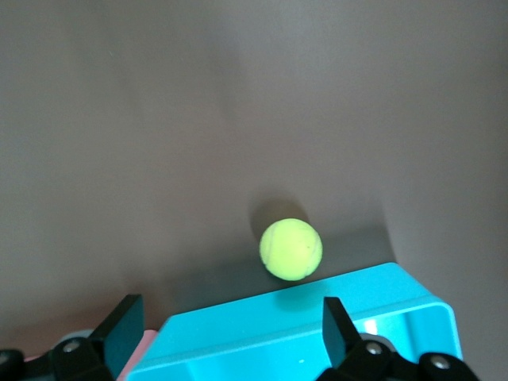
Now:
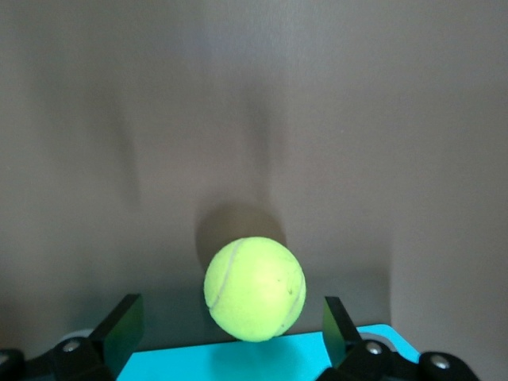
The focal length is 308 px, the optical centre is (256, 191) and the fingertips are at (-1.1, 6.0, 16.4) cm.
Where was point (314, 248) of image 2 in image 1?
[327, 218]
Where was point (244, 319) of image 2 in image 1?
[284, 266]
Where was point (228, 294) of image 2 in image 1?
[273, 254]
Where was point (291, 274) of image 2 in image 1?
[308, 236]
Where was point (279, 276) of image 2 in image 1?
[300, 239]
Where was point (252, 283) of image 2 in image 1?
[285, 246]
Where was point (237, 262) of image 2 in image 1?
[275, 235]
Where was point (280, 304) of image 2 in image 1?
[303, 254]
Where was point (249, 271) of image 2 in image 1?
[282, 238]
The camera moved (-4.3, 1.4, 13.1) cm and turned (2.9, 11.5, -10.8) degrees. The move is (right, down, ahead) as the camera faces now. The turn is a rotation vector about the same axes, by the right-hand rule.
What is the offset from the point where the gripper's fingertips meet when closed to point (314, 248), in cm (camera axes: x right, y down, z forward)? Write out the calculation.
Match in image 1: (327, 218)
Lens distortion: small
Without the rotation = (327, 218) rotated by (-2.9, -11.5, 10.8) degrees = (257, 240)
Parallax in x = 257 - 314 = -57 px
Pixels from centre = 257 - 256 = 1 px
Depth = (focal length × move right - pixels from centre × move ahead) / parallax = (308 × (-4.3) - 1 × 13.1) / (-57) = (-1324.4 - 13.1) / (-57) = -1337.5 / (-57) = 23.5 cm
Right of the camera = (x - centre x) × depth / focal length = (314 - 256) × 23.5 / 308 = 4.4 cm
Down from the camera = (y - centre y) × depth / focal length = (248 - 191) × 23.5 / 308 = 4.3 cm
Offset = (right, down, depth) - fingertips = (4.4, 4.3, 23.5) - (-1.1, 6.0, 16.4) = (5.5, -1.7, 7.1) cm
Would the fingertips close on that exact spot? no
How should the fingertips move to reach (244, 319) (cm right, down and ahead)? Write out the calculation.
Match in image 1: (284, 266)
Lens distortion: small
Without the rotation = (284, 266) rotated by (-2.9, -11.5, 10.8) degrees = (206, 281)
Parallax in x = 206 - 244 = -38 px
Pixels from centre = 206 - 256 = -50 px
Depth = (focal length × move right - pixels from centre × move ahead) / parallax = (308 × (-4.3) - (-50) × 13.1) / (-38) = (-1324.4 - (-655)) / (-38) = -669.4 / (-38) = 17.6 cm
Right of the camera = (x - centre x) × depth / focal length = (244 - 256) × 17.6 / 308 = -0.7 cm
Down from the camera = (y - centre y) × depth / focal length = (319 - 191) × 17.6 / 308 = 7.3 cm
Offset = (right, down, depth) - fingertips = (-0.7, 7.3, 17.6) - (-1.1, 6.0, 16.4) = (0.4, 1.3, 1.2) cm
Would the fingertips close on that exact spot? maybe
